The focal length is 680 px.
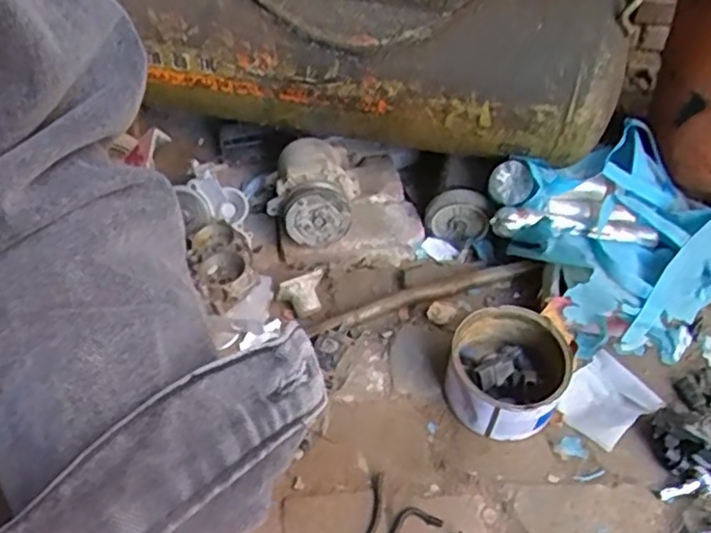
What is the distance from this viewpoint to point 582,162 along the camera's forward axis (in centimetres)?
111.7

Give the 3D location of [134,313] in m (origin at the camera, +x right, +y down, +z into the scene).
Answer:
(-0.084, 0.018, 0.263)

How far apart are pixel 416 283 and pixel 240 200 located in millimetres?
300

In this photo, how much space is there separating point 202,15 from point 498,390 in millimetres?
624

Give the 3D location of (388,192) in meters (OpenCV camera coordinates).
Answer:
(0.057, -0.125, 1.142)

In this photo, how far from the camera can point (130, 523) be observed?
20.4cm

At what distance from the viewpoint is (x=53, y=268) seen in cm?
25.7

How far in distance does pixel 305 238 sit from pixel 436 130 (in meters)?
0.249

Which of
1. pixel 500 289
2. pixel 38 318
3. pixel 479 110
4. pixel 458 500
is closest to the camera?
pixel 38 318

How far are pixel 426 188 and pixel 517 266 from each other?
0.207 metres

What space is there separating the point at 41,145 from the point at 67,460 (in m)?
0.121

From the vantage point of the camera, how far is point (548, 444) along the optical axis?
0.884 meters

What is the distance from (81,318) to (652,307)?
922 mm

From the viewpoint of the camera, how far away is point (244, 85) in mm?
935

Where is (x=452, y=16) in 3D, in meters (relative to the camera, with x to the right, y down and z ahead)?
(0.120, -0.309, 0.830)

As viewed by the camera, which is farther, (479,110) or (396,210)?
(396,210)

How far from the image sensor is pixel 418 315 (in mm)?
1000

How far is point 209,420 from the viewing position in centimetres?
23.6

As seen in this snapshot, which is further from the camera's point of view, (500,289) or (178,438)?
(500,289)

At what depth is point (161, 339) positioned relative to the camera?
0.262 metres

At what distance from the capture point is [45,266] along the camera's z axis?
25.9 centimetres

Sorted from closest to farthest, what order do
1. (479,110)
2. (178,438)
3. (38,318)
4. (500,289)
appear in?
(178,438) → (38,318) → (479,110) → (500,289)

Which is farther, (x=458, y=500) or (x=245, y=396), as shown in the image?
(x=458, y=500)
